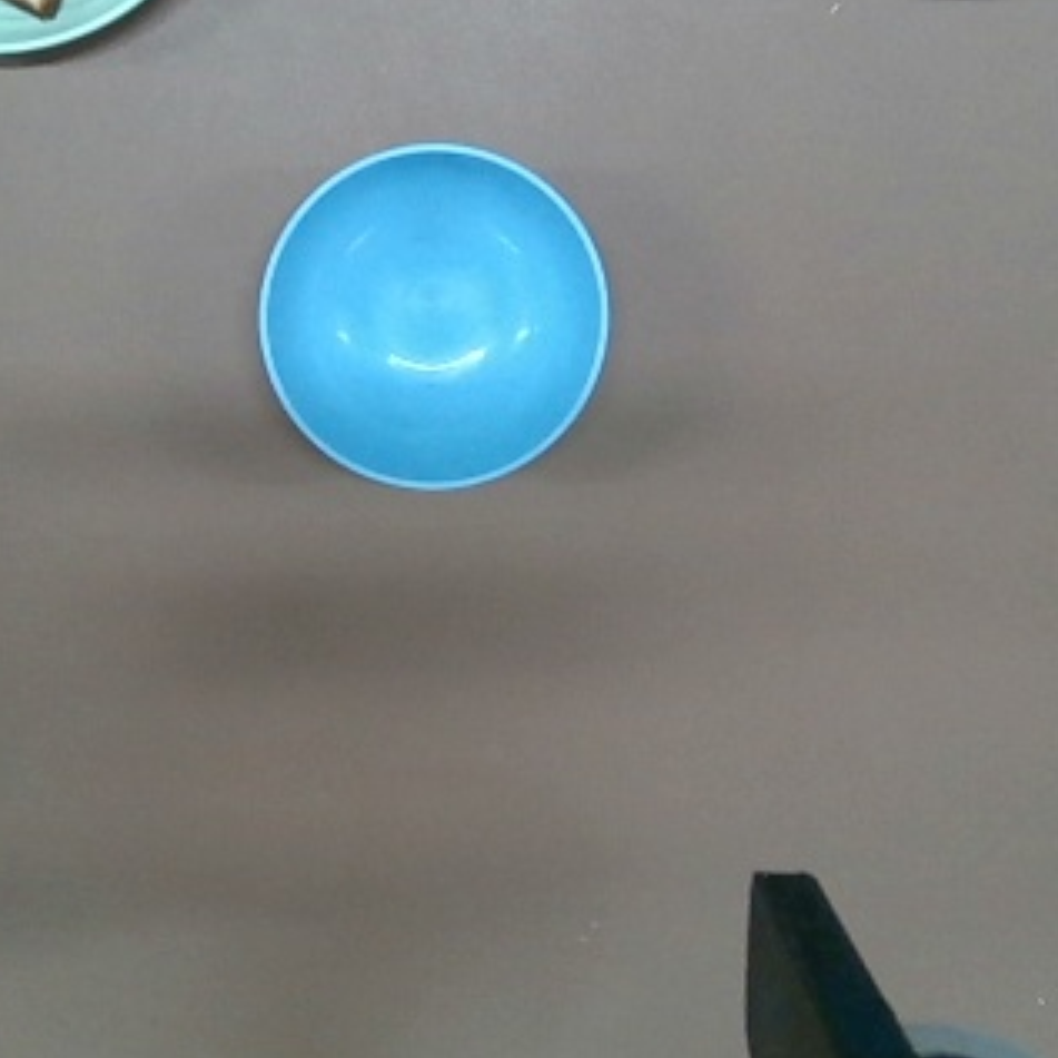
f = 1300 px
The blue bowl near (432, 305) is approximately 13.5 cm in width.
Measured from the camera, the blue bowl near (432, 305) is 54.1 cm away.
